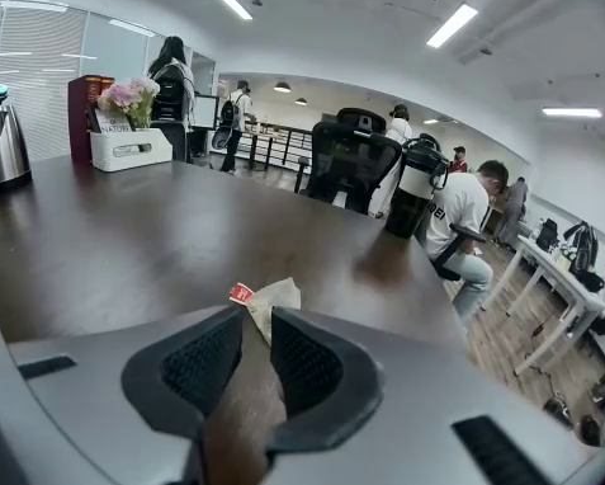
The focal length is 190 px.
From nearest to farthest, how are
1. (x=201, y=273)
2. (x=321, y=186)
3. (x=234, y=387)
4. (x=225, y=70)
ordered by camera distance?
1. (x=234, y=387)
2. (x=201, y=273)
3. (x=321, y=186)
4. (x=225, y=70)

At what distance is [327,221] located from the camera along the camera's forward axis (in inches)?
15.94

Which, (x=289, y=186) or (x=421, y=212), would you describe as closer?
(x=421, y=212)

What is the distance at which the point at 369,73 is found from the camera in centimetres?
306.0

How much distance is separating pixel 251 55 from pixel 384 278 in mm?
5086

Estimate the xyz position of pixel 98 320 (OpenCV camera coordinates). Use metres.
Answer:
(-0.163, 0.074, 0.101)

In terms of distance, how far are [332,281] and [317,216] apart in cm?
19.5

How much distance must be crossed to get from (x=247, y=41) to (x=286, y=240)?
516.7 centimetres

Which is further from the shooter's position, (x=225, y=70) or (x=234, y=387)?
(x=225, y=70)

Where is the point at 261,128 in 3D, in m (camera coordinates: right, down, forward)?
(-0.809, -2.479, 3.670)

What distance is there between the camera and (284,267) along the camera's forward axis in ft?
0.81

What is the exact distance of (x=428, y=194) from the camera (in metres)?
0.38

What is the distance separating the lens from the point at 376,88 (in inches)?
126.85

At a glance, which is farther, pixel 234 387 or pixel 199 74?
pixel 199 74

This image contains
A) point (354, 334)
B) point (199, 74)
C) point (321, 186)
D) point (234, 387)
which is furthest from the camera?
point (199, 74)

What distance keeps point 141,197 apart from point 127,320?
0.896ft

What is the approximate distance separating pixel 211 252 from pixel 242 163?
14.632 ft

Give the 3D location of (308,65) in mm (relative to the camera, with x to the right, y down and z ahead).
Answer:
(331, -3645, 3079)

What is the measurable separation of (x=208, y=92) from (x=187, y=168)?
4.61 meters

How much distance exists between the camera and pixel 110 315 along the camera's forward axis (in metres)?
0.11

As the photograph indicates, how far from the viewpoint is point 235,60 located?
3.04 m

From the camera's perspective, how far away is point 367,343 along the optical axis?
0.08m

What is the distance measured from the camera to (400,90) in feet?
10.44
